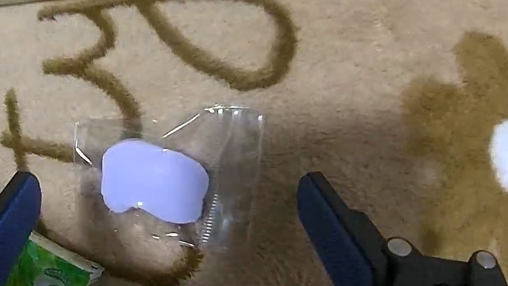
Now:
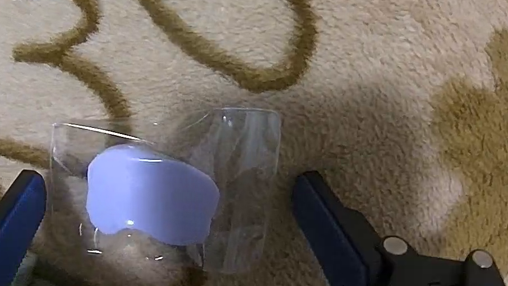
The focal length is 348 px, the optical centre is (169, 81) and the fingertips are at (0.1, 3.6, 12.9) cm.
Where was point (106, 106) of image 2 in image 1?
[121, 108]
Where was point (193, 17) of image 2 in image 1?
[191, 32]
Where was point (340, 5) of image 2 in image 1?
[317, 18]
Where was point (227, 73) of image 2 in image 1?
[220, 77]
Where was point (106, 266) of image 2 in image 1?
[117, 243]
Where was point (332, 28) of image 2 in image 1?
[310, 37]
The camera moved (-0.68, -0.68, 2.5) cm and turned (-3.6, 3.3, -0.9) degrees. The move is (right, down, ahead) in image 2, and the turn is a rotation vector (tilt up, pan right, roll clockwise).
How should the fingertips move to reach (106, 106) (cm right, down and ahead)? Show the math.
In image 1: (121, 108)
Lens distortion: small
Corrected for the turn = (121, 108) rotated by (3.6, -3.3, 0.9) degrees = (100, 85)
Disparity in y = 85 - 106 = -21 px
Pixels from centre = 85 - 81 = 4 px
Depth = (focal length × move down - pixels from centre × move ahead) / disparity = (348 × (-0.68) - 4 × 2.5) / (-21) = (-236.64 - 10) / (-21) = -246.64 / (-21) = 11.7 cm
Right of the camera = (x - centre x) × depth / focal length = (106 - 169) × 11.7 / 348 = -2.1 cm
Down from the camera = (y - centre y) × depth / focal length = (106 - 81) × 11.7 / 348 = 0.8 cm
Offset = (right, down, depth) - fingertips = (-2.1, 0.8, 11.7) - (0.1, 3.6, 12.9) = (-2.2, -2.8, -1.2) cm
Would the fingertips close on that exact spot? no
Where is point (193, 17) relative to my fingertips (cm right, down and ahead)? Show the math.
In image 1: (191, 32)
Lens distortion: small
Corrected for the turn = (191, 32) rotated by (3.6, -3.3, 0.9) degrees = (172, 10)
Disparity in x = 172 - 193 = -21 px
Pixels from centre = 172 - 169 = 3 px
Depth = (focal length × move right - pixels from centre × move ahead) / disparity = (348 × (-0.68) - 3 × 2.5) / (-21) = (-236.64 - 7.5) / (-21) = -244.14 / (-21) = 11.6 cm
Right of the camera = (x - centre x) × depth / focal length = (193 - 169) × 11.6 / 348 = 0.8 cm
Down from the camera = (y - centre y) × depth / focal length = (17 - 81) × 11.6 / 348 = -2.1 cm
Offset = (right, down, depth) - fingertips = (0.8, -2.1, 11.6) - (0.1, 3.6, 12.9) = (0.7, -5.7, -1.3) cm
Would the fingertips close on that exact spot? no
